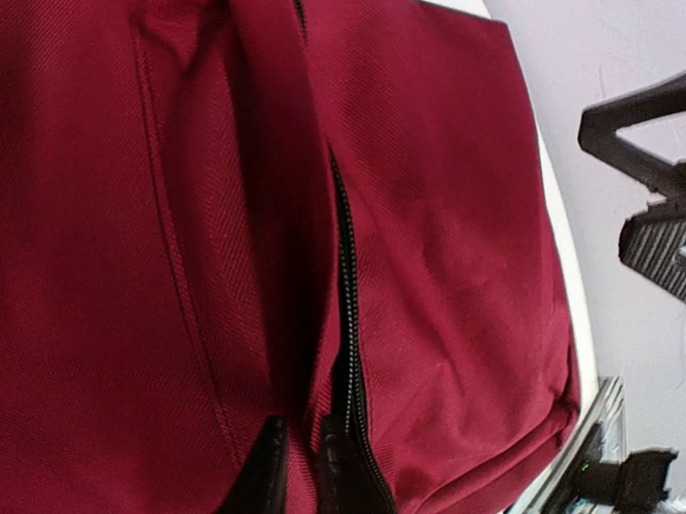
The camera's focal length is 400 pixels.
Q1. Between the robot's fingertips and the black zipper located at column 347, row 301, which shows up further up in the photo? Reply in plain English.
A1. The black zipper located at column 347, row 301 is further up in the photo.

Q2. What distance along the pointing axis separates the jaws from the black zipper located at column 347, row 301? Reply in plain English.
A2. About 1 inch.

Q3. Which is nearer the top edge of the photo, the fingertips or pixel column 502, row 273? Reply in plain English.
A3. Pixel column 502, row 273 is closer to the top edge than the fingertips.

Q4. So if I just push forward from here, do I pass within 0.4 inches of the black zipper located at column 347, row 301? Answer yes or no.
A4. No

